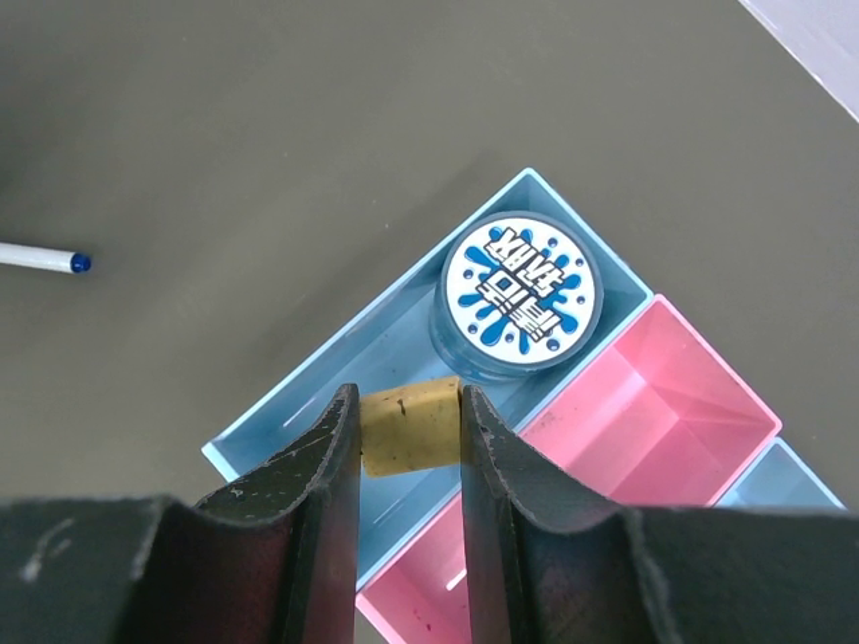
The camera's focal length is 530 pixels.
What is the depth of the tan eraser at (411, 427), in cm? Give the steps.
Actual span ≈ 2.3 cm
Edges: (405, 387), (419, 470)
Apparent span = sqrt((419 - 405)^2 + (470 - 387)^2) = 84 px
Distance from the camera = focal length * actual span / apparent span = 530 * 2.3 / 84 = 14.5 cm
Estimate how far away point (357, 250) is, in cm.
27.4
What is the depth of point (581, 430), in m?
0.273
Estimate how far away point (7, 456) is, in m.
0.244
